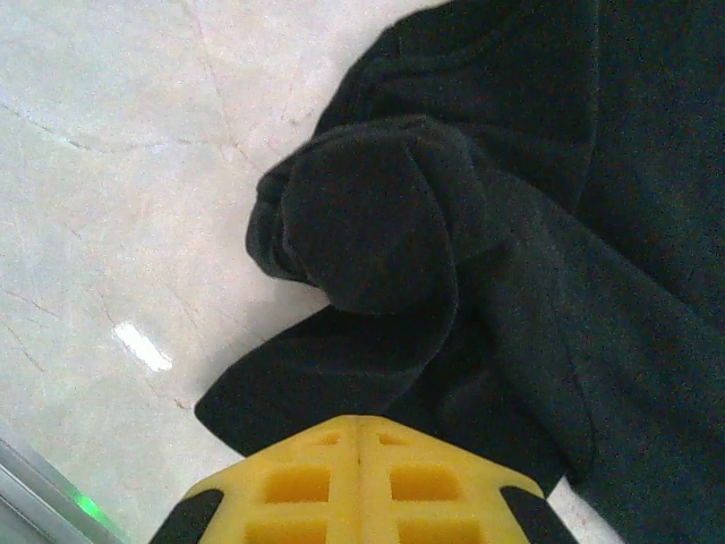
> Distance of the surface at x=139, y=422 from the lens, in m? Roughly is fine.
The surface at x=139, y=422 sits about 0.19 m away.
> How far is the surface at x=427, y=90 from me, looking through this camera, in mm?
About 184 mm from the camera.
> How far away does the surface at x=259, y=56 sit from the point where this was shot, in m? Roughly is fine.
About 0.19 m.
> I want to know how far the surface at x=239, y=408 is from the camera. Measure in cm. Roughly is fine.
I'd say 18 cm.
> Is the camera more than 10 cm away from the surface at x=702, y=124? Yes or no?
Yes.
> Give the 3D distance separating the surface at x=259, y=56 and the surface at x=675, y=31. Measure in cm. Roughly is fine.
Estimated: 19 cm.
